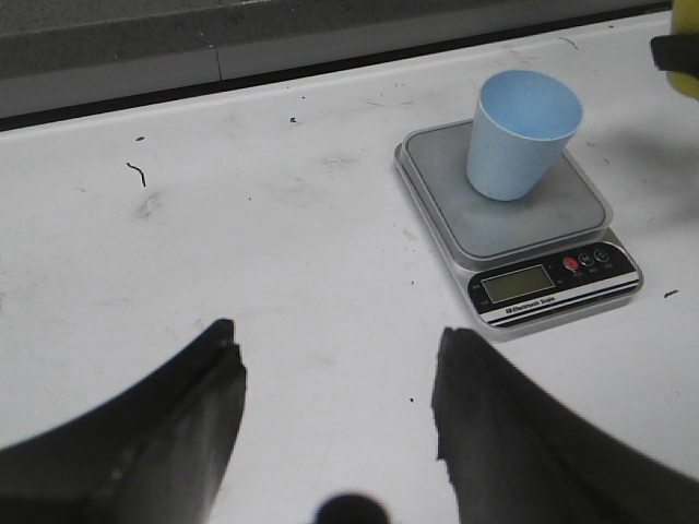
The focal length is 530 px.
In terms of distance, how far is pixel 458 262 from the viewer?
0.421 m

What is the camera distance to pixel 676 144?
547mm

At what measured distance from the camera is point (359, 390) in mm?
382

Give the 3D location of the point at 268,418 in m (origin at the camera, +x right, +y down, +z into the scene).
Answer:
(-0.056, 0.124, 0.367)

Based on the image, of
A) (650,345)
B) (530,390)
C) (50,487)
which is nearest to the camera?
(50,487)

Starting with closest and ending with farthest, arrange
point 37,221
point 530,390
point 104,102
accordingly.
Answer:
point 530,390 → point 37,221 → point 104,102

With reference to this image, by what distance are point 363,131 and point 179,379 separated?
0.465 meters

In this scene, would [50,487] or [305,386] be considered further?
[305,386]

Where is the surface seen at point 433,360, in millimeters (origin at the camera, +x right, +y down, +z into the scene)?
(61, 91, 396)

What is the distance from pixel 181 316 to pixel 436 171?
23.7 cm

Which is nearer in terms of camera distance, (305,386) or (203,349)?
(203,349)

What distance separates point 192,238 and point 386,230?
6.45 inches

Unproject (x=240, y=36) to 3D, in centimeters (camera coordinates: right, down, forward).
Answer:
(-10.4, -19.1, 51.0)

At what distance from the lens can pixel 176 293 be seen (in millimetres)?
418

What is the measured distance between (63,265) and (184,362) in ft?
1.266

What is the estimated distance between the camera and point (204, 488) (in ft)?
0.313

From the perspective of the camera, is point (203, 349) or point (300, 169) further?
point (300, 169)

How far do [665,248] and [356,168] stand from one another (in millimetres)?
280

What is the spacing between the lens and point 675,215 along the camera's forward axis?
1.614 feet

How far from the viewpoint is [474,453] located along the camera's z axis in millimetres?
99

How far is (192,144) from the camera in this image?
510 millimetres

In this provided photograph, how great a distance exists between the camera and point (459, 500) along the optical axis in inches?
4.19

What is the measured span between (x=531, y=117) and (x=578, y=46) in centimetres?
28.1
